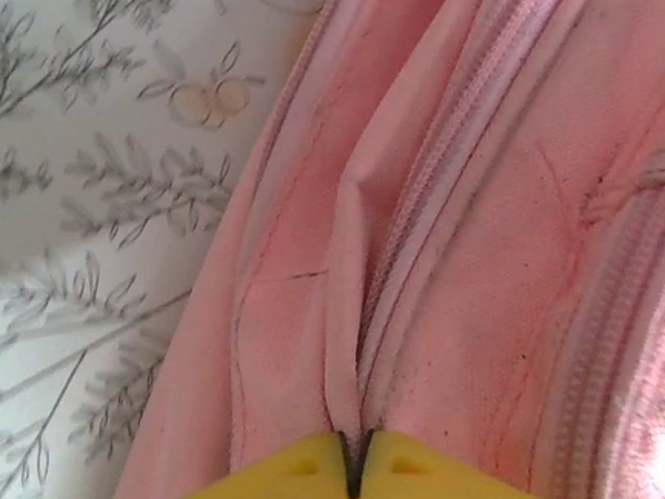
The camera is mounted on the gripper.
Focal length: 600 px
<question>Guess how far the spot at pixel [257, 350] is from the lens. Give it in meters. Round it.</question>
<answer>0.12</answer>
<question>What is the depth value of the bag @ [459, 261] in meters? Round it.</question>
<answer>0.11</answer>
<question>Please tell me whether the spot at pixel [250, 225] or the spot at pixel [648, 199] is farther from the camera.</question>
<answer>spot at pixel [250, 225]</answer>
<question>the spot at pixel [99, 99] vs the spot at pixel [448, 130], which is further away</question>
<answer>spot at pixel [99, 99]</answer>
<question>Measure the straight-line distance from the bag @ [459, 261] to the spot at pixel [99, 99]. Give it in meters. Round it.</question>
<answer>0.08</answer>
